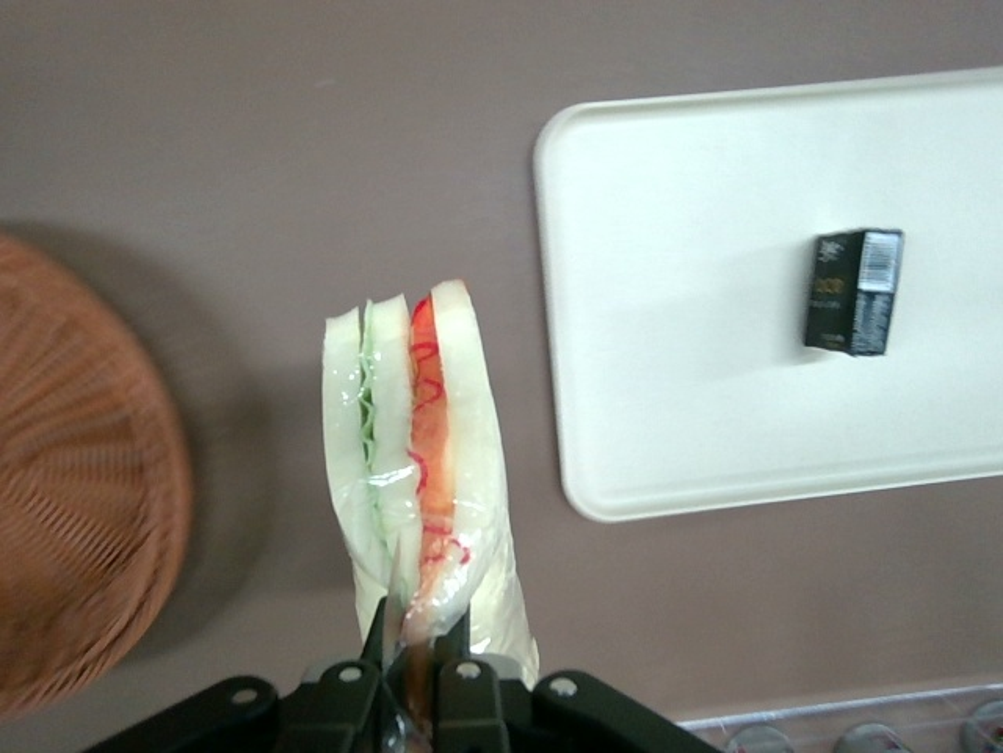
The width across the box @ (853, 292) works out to 4.8 cm.
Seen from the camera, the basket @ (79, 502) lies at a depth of 38.0 cm.
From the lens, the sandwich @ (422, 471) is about 15.1 cm away.
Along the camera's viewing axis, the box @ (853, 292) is 35.1 cm out.
